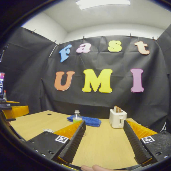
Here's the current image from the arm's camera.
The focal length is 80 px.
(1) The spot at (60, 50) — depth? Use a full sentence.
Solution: The spot at (60, 50) has a depth from the camera of 135.9 cm.
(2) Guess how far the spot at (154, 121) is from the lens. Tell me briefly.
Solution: The camera depth at the spot at (154, 121) is 45.3 cm.
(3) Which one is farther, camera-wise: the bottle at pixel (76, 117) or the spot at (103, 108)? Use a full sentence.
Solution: Of the bottle at pixel (76, 117) and the spot at (103, 108), the more remote from the camera is the spot at (103, 108).
